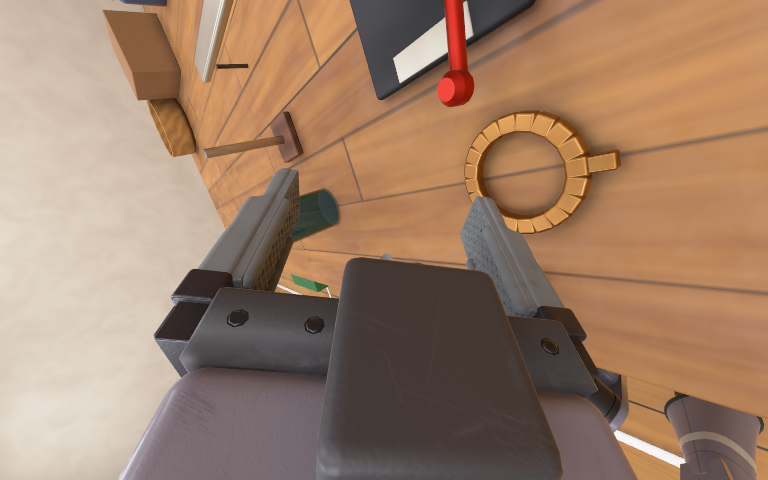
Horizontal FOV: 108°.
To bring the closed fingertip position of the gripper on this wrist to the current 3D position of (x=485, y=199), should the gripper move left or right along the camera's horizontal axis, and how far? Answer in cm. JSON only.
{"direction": "right", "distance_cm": 5.3}

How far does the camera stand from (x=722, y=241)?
176 mm

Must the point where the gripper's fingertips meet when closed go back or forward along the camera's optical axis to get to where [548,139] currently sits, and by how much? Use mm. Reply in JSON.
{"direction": "forward", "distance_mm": 57}

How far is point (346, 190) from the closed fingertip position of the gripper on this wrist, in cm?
33.4

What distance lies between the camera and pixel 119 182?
392.3 cm

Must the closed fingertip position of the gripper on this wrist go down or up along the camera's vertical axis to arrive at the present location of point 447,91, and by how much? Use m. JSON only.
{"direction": "up", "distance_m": 0.077}

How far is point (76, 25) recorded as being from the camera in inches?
143.96

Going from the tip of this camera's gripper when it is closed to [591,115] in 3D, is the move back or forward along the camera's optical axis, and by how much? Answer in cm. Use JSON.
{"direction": "forward", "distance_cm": 4.3}

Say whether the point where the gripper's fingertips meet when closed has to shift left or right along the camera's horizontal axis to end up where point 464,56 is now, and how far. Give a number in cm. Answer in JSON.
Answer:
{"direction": "right", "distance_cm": 5.2}

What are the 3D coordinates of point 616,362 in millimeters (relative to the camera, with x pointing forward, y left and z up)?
(252, -210, -110)

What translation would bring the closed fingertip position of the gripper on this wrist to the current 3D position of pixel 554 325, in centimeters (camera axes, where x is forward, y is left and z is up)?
(-7.8, -4.7, -4.4)

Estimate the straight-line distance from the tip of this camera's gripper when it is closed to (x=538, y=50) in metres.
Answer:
0.174

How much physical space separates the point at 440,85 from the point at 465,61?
0.024 metres

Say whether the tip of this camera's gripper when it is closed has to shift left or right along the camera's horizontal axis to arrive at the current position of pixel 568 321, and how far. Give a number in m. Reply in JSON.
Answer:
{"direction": "right", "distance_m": 0.059}

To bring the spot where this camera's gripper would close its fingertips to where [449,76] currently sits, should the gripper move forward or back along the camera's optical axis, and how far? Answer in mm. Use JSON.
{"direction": "forward", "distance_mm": 21}

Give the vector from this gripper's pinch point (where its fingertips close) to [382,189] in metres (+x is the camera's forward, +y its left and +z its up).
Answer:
(0.248, 0.003, 0.053)

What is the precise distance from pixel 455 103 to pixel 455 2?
0.063 metres

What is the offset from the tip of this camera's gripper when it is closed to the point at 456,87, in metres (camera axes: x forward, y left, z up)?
(0.020, -0.045, 0.077)

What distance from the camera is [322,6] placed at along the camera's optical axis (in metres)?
0.355
